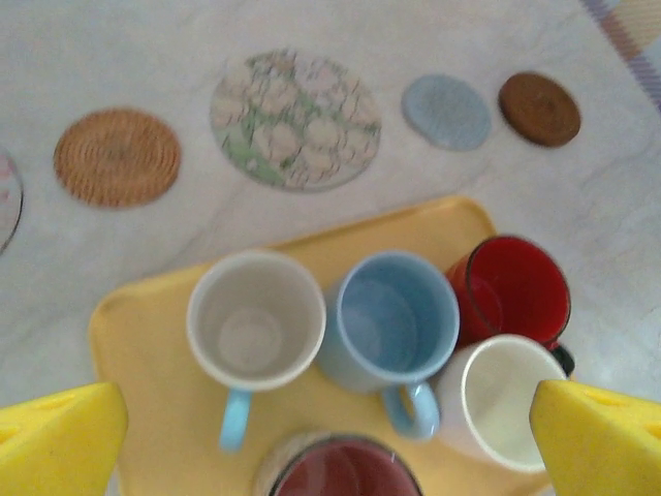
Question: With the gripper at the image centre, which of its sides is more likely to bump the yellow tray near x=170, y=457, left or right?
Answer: left

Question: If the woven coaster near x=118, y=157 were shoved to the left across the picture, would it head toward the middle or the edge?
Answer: the edge

